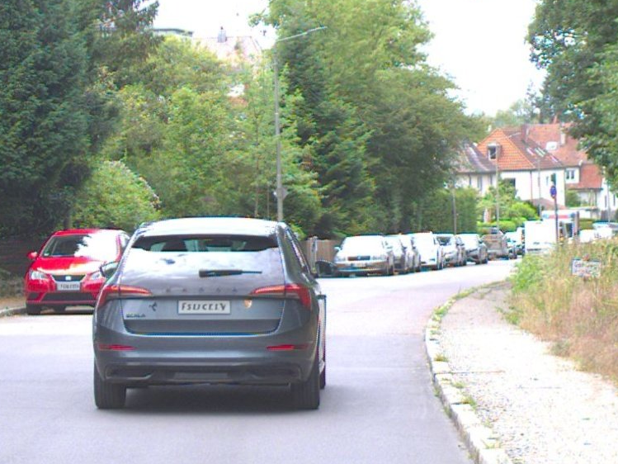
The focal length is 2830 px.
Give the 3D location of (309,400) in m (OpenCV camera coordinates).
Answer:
(0.01, 1.23, 20.85)

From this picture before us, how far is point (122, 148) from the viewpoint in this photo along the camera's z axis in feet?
198

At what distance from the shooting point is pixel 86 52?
168 ft

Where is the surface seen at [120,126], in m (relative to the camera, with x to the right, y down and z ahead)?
(-3.96, -2.21, 59.57)

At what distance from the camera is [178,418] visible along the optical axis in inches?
828

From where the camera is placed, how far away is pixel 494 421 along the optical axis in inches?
749

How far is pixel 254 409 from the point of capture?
72.3ft

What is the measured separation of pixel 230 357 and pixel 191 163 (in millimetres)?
54171

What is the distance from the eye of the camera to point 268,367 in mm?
20435

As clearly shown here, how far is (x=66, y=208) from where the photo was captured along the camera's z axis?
2251 inches

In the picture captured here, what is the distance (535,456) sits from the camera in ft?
53.7

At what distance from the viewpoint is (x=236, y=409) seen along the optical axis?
22.1 metres

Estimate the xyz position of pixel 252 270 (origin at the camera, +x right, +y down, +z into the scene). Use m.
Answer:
(-0.41, 0.28, 20.64)
